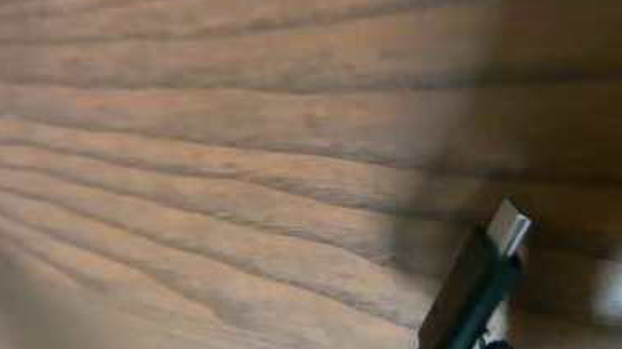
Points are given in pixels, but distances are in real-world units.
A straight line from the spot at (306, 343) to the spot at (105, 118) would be 7.9 centimetres long.
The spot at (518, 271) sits 8.1 centimetres from the camera.
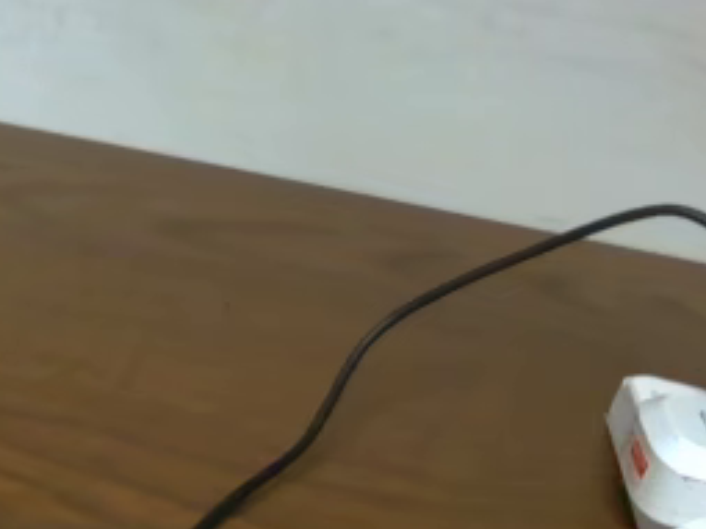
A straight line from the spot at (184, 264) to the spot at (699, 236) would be 35.0 centimetres long.
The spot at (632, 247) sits 63.0 centimetres from the camera.
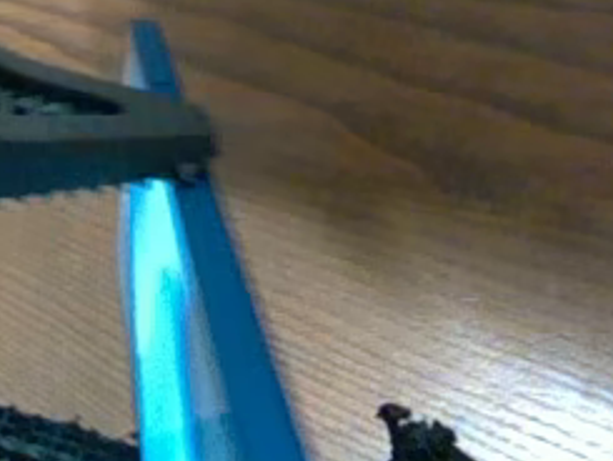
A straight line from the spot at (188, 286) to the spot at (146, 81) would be 7.4 centimetres long.
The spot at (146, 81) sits 16.7 centimetres from the camera.
